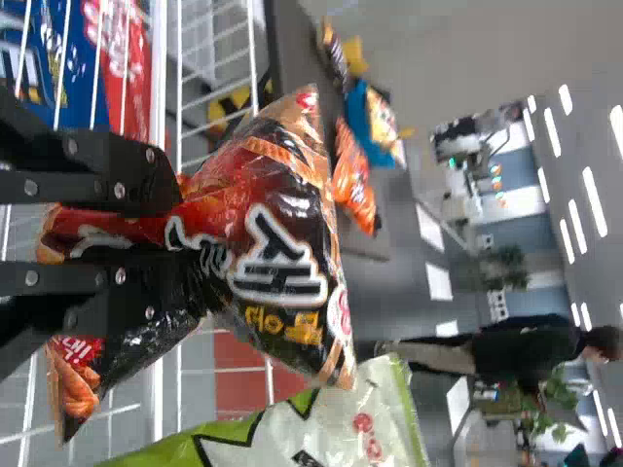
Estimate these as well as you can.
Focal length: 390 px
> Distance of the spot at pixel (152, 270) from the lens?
Relative to the camera, the spot at pixel (152, 270) sits at a depth of 5.5in.
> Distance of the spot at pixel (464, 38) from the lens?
Relative to the camera, the spot at pixel (464, 38) sits at a depth of 57.2in.
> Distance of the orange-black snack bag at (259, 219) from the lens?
Relative to the camera, the orange-black snack bag at (259, 219) sits at a depth of 5.5in.
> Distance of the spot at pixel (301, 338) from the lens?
Relative to the camera, the spot at pixel (301, 338) sits at a depth of 5.5in.
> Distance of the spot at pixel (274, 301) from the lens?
Relative to the camera, the spot at pixel (274, 301) sits at a depth of 5.5in.
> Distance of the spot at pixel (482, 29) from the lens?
Relative to the camera, the spot at pixel (482, 29) sits at a depth of 55.7in.
